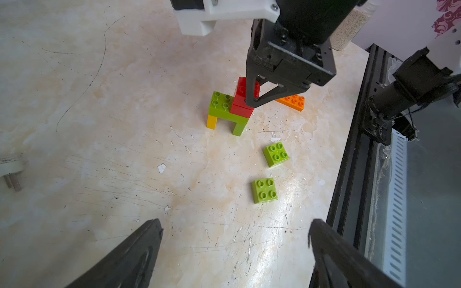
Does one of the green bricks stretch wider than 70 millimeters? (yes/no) No.
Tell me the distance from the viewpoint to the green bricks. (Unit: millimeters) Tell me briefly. 243 millimeters from the camera.
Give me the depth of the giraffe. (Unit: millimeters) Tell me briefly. Around 243 millimeters.
